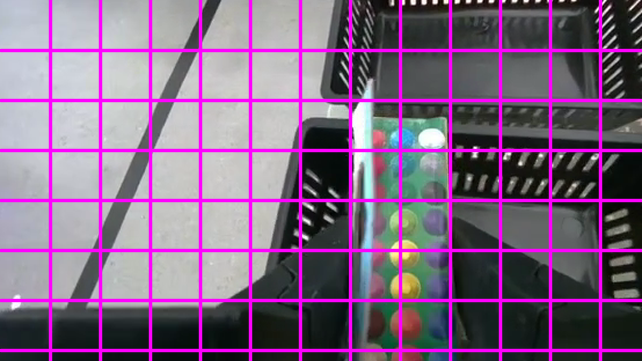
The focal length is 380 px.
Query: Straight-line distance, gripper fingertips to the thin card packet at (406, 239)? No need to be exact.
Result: Distance is 2 centimeters.
